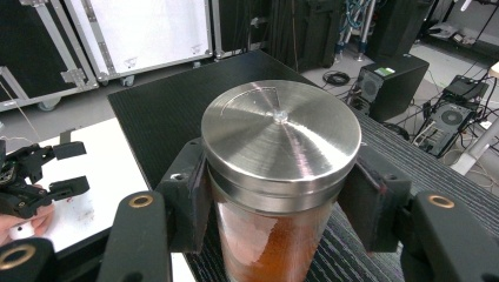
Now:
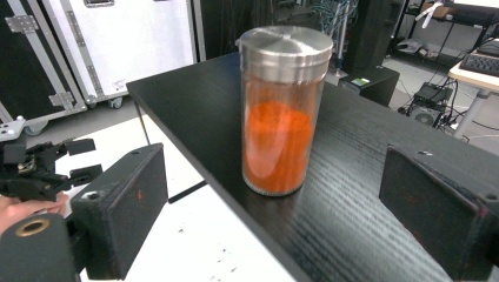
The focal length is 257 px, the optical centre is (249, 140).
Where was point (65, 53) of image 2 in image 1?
[76, 28]
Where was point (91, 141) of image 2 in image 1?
[81, 145]
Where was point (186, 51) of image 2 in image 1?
[201, 27]
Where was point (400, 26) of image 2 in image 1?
[435, 7]
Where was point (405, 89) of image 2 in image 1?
[433, 80]
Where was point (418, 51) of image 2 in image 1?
[452, 36]
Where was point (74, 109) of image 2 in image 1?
[86, 87]
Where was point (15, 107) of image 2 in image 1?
[28, 83]
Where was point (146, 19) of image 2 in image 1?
out of view
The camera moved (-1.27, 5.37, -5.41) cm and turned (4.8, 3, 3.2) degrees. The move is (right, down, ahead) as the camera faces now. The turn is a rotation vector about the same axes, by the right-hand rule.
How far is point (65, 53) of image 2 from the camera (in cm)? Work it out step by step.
In image 1: (76, 28)
Lens distortion: small
Without the rotation = (76, 28) rotated by (-4.8, -3, -3.2) degrees = (56, 59)
Parallax in x = 56 − 65 = -9 px, too small to triangulate
Estimated depth ≈ 152.2 cm
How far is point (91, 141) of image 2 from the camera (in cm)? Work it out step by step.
In image 1: (81, 145)
Lens distortion: small
Without the rotation = (81, 145) rotated by (-4.8, -3, -3.2) degrees = (61, 177)
Parallax in y = 177 − 141 = 36 px
Pixels from centre = 177 − 140 = 37 px
Depth = (focal length × move down − pixels from centre × move ahead) / parallax = (257 × 5.37 − 37 × (-5.41)) / 36 = (1380.09 − (-200.17)) / 36 = 1580.26 / 36 = 43.9 cm
